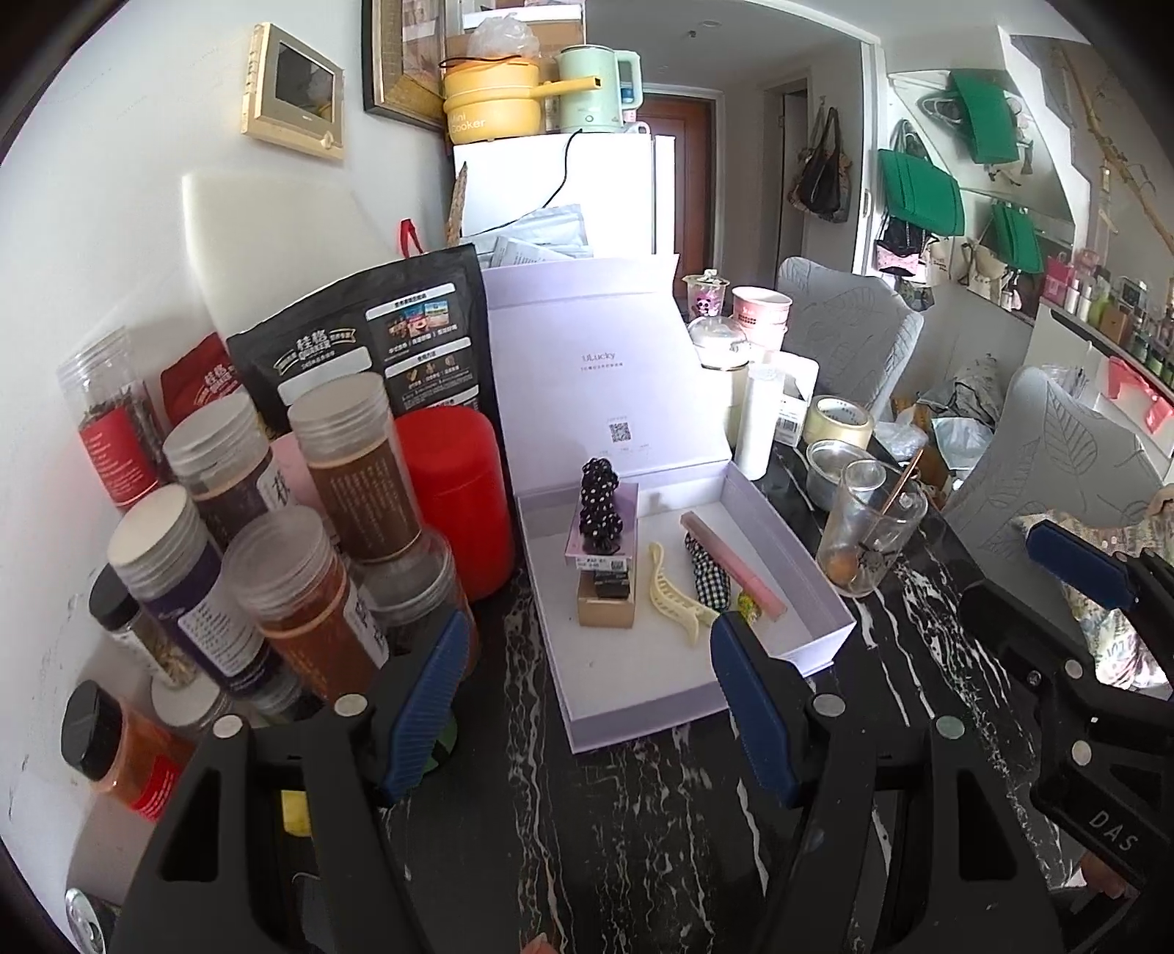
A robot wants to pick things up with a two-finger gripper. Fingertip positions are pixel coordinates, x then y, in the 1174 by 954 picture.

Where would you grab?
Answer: [[547, 534], [658, 528]]

